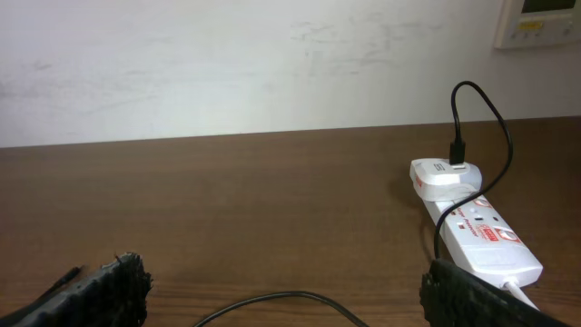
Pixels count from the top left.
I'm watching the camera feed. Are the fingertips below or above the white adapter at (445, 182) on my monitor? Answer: Below
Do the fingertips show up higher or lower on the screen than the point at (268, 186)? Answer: Lower
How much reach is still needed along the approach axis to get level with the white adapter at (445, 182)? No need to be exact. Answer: Approx. 255 millimeters
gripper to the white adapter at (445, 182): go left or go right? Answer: Right
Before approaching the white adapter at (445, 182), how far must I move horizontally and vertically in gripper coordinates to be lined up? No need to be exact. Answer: Right 196 millimeters; down 104 millimeters
